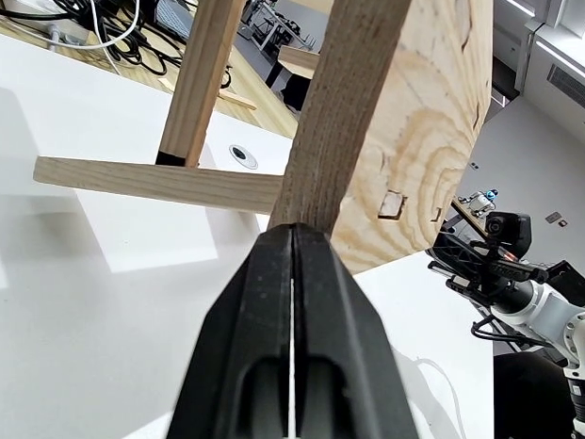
Depth comparison of the spot at 255,183 and the spot at 165,79: the farther is the spot at 165,79.
The spot at 25,237 lies at roughly 18.5 centimeters from the camera.
Out of the spot at 437,366 and the spot at 66,292, the one further from the camera is the spot at 437,366.
distance from the spot at 66,292 to the spot at 437,366 is roughly 49.5 centimeters
